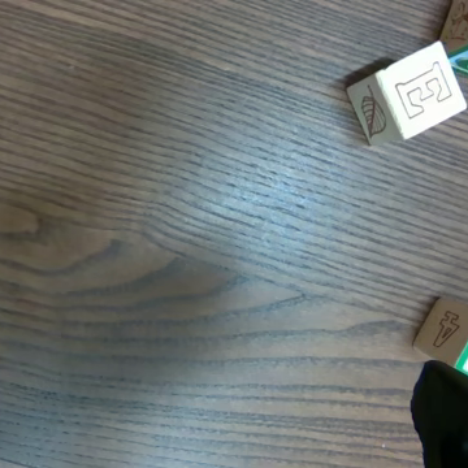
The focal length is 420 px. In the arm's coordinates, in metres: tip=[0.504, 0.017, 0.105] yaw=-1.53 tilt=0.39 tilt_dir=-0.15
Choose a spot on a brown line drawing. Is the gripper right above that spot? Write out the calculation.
Brown line drawing: pixel (372, 109)
Where the gripper would land: (168, 289)
Gap right in the picture ≈ 0.089 m
Gap up in the picture ≈ 0.082 m
Picture right, in the arm's axes = (cos(yaw), sin(yaw)) = (cos(-1.53), sin(-1.53)) = (0.041, -0.999)
Picture up, in the arm's axes = (-sin(yaw), cos(yaw)) = (0.999, 0.041)
Move = gap right * picture right + gap up * picture up = 0.089 * (0.041, -0.999) + 0.082 * (0.999, 0.041) = (0.086, -0.086) m
Target = tip + move = (0.504, 0.017) + (0.086, -0.086) = (0.590, -0.069) m
Distance to move = sqrt(0.086^2 + (-0.086)^2) = 0.122 m
Lined up (within 0.02 m)? 0.122 >= 0.02, so no
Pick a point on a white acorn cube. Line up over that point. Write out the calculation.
White acorn cube: pixel (407, 98)
Where the gripper would land: (168, 289)
Gap right in the picture ≈ 0.097 m
Gap up in the picture ≈ 0.085 m
Picture right, in the arm's axes = (cos(yaw), sin(yaw)) = (cos(-1.53), sin(-1.53)) = (0.041, -0.999)
Picture up, in the arm's axes = (-sin(yaw), cos(yaw)) = (0.999, 0.041)
Move = gap right * picture right + gap up * picture up = 0.097 * (0.041, -0.999) + 0.085 * (0.999, 0.041) = (0.089, -0.093) m
Target = tip + move = (0.504, 0.017) + (0.089, -0.093) = (0.593, -0.076) m
Distance to move = sqrt(0.089^2 + (-0.093)^2) = 0.129 m
Lined up before the move (within 0.02 m)? 0.129 >= 0.02, so no
